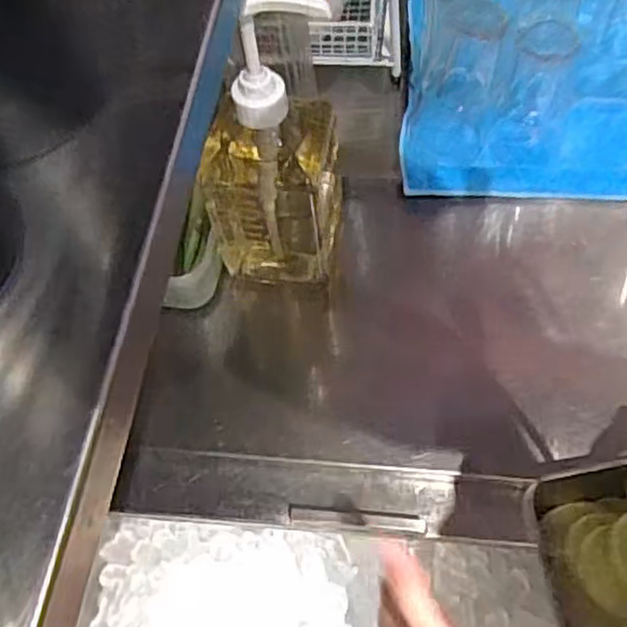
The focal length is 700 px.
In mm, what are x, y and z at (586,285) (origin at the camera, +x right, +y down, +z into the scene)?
(249, -26, 625)

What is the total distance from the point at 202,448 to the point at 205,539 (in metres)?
0.092

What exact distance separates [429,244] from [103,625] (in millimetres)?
438

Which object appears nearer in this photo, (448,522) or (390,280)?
(448,522)

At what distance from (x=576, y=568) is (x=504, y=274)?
0.294m

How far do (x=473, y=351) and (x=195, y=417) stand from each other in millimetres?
244

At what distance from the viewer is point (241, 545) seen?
0.612m

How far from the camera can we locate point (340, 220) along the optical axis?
67.0 centimetres

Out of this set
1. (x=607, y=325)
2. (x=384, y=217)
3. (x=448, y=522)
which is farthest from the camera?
(x=384, y=217)

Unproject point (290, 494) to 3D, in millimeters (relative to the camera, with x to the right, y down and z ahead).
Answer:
(-18, 146, 573)

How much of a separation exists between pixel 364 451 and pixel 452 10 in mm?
393

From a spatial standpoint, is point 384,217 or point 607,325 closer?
point 607,325

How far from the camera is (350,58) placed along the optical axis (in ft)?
2.406

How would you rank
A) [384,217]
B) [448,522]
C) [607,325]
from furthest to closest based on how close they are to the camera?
[384,217] > [607,325] > [448,522]

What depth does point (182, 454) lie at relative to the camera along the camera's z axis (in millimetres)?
583

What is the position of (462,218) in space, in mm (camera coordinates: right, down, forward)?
(145, -93, 666)

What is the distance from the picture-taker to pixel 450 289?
24.90 inches

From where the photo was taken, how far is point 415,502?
22.09 inches

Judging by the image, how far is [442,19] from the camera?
0.614m

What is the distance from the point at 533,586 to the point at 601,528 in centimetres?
21.2

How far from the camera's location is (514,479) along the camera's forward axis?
54.7cm

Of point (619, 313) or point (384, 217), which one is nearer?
point (619, 313)

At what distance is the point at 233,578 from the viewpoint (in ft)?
1.995
